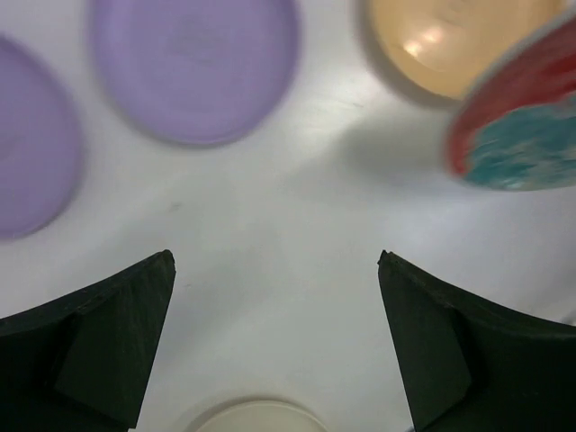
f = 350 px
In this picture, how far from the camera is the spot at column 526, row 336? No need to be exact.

6cm.

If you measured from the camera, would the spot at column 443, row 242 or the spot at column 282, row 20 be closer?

The spot at column 282, row 20.

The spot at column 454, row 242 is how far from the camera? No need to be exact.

40cm.

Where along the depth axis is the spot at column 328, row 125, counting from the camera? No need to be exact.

37cm.

